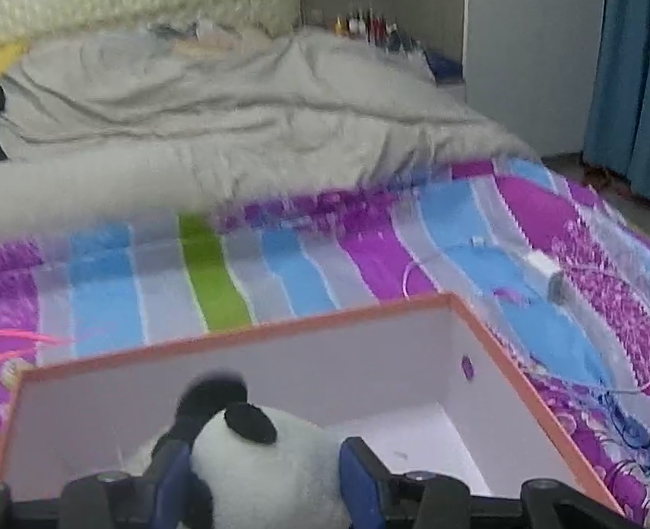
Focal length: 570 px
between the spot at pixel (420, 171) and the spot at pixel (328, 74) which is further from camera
Farther: the spot at pixel (328, 74)

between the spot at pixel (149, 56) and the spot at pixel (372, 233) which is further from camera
Farther: the spot at pixel (149, 56)

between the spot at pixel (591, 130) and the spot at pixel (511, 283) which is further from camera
Farther: the spot at pixel (591, 130)

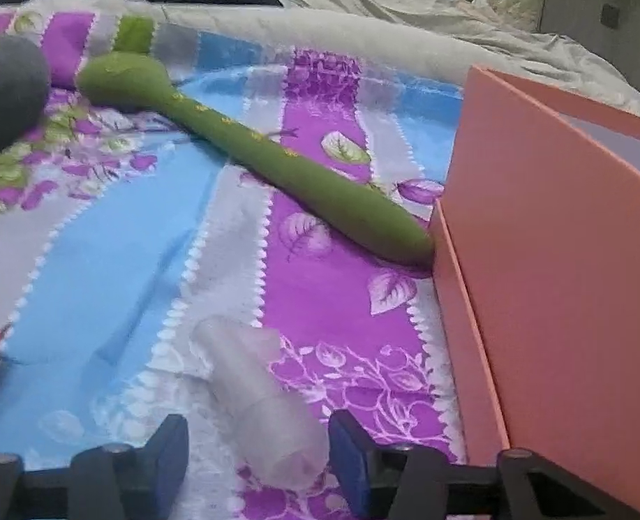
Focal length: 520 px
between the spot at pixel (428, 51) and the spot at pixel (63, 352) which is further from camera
Farther: the spot at pixel (428, 51)

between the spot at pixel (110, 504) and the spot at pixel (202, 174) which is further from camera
Farther: the spot at pixel (202, 174)

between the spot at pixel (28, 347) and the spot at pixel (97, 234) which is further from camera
Farther: the spot at pixel (97, 234)

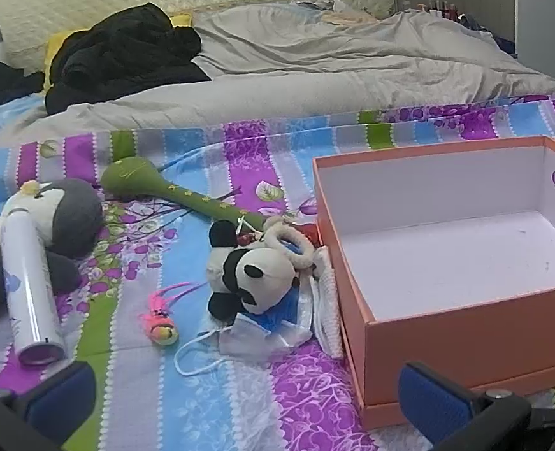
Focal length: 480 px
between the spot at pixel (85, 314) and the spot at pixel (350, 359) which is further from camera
Farther: the spot at pixel (85, 314)

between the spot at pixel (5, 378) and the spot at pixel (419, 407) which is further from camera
Farther: the spot at pixel (5, 378)

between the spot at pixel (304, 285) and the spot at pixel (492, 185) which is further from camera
Farther: the spot at pixel (492, 185)

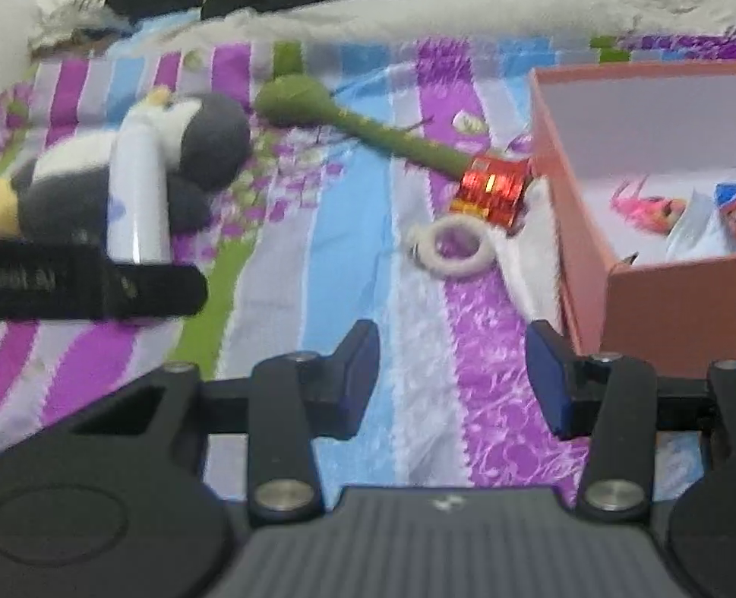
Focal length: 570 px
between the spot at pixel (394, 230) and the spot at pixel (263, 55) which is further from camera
Farther: the spot at pixel (263, 55)

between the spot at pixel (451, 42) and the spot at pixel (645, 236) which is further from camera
Farther: the spot at pixel (451, 42)

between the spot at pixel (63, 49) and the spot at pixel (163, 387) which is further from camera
Farther: the spot at pixel (63, 49)

